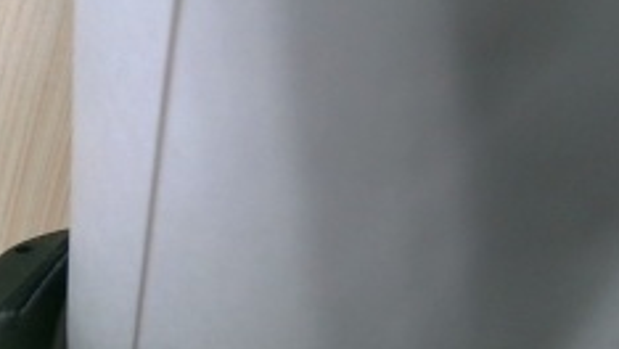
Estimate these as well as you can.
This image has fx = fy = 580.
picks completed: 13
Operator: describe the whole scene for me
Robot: A smooth pale grey surface fills most of the frame, very close to the camera and blurry, getting darker toward the right with a thin line running down its left side. A strip of light wood grain shows at the left edge. Below that, a black part, probably the gripper, pokes in at the lower left corner.
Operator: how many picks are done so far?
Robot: 13 picks
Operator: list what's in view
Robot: A pale grey-white surface with a thin dark line down it, a bit of light wood-grain surface, and a dark rounded part at the lower left.
Operator: From this vantage point, how far off is the point @ column 445, row 223, in mm? Roughly is fine. Number only.
Robot: 50
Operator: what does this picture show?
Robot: A blurry close-up of a plain whitish-grey surface, with some light wood grain and a black part at the left edge.
